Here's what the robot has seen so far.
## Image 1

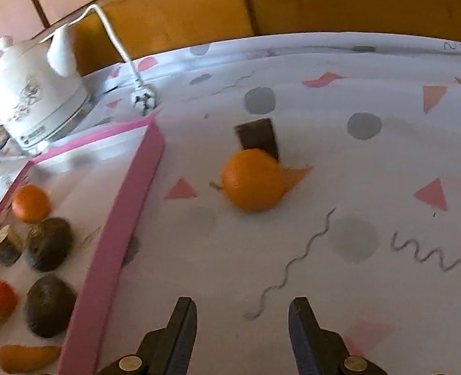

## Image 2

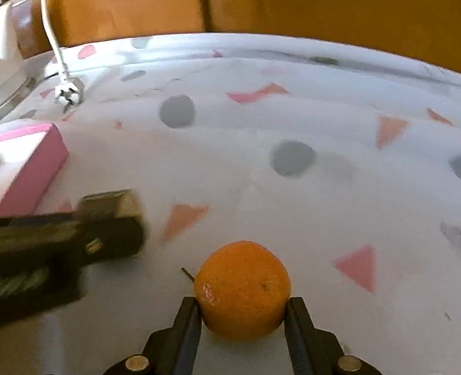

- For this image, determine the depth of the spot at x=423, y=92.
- It's about 0.254 m away.
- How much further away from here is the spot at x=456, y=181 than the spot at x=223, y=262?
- About 0.067 m.
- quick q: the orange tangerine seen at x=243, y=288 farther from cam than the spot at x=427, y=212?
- no
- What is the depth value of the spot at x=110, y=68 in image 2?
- Maybe 0.361 m.
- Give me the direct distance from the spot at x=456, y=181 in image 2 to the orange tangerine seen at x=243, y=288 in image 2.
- Close to 0.181 m.
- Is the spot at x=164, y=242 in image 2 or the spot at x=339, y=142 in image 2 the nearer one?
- Pretty sure it's the spot at x=164, y=242 in image 2.
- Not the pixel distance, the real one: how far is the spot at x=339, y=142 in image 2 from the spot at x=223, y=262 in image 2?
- They're about 0.139 m apart.
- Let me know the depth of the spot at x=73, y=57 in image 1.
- Close to 0.389 m.
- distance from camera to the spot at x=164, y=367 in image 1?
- The depth is 0.072 m.
